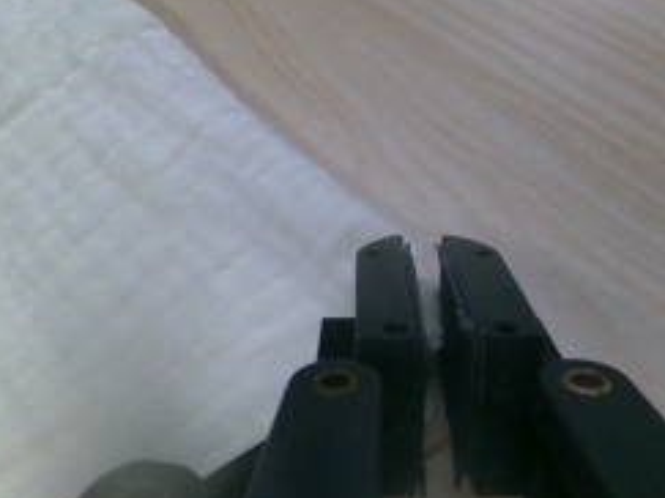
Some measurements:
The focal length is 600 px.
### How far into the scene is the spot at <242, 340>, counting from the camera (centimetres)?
9.9 centimetres from the camera.

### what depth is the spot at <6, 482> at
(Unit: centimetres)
Close to 9.7 centimetres.

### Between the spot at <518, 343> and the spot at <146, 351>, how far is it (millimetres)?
Estimated: 63 millimetres.

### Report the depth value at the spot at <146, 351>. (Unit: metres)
0.102 metres.

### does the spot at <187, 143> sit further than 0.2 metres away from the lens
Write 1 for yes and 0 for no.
0

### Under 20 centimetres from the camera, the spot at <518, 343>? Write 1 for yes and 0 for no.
1

